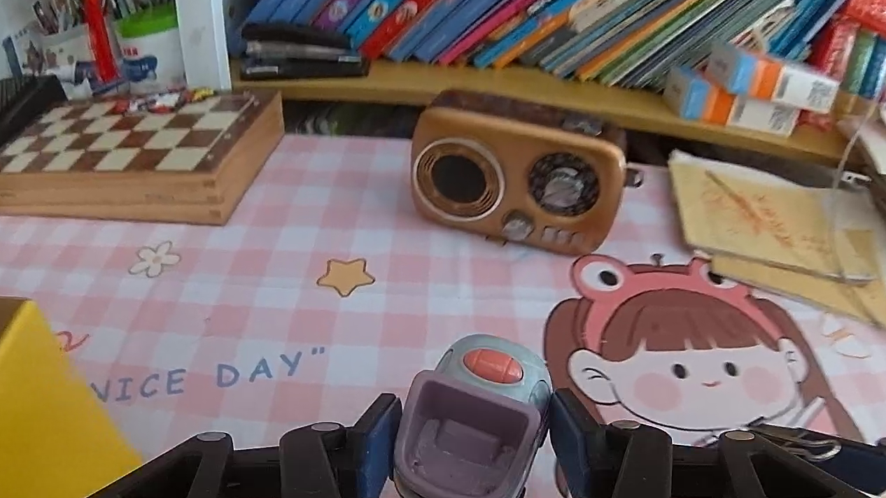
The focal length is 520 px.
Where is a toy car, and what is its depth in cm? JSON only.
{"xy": [475, 434], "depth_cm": 13.3}
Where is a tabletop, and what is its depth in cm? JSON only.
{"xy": [269, 277], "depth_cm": 31.4}
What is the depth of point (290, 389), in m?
0.255
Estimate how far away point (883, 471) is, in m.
0.138
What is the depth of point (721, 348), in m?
0.306
